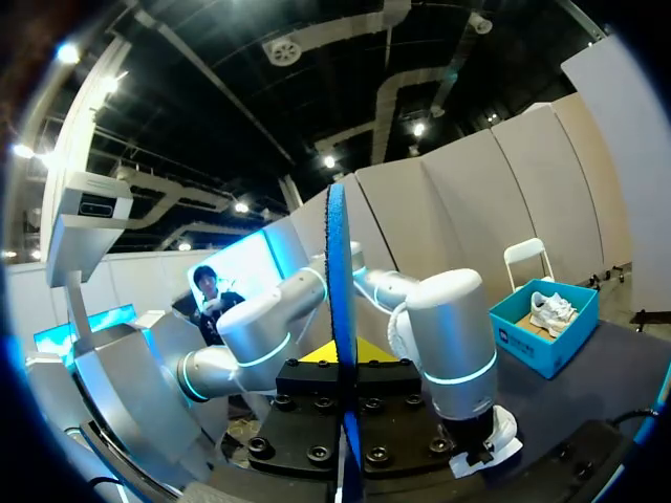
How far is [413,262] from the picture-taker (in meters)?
1.74

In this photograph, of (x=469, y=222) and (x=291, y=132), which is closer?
(x=469, y=222)

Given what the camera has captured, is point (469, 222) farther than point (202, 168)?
No

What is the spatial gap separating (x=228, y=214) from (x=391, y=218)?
4.83m

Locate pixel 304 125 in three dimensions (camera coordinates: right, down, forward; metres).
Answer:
(-0.930, -2.699, 3.844)

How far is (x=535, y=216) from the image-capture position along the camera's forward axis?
1530 millimetres

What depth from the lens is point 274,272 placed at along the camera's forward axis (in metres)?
1.95

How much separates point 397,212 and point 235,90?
3.14 meters

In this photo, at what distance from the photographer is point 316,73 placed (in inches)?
104.50

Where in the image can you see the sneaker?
[494,434]

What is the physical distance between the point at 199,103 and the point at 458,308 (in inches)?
153.64

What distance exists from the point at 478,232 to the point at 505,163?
742mm

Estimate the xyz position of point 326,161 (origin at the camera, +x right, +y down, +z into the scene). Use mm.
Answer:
(-585, -2368, 5070)

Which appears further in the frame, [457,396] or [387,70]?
[387,70]

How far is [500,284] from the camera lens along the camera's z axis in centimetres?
179.6

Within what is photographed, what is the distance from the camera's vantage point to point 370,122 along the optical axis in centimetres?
423.1

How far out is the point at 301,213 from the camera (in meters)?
2.02

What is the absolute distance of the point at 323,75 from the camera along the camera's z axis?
2.75 metres
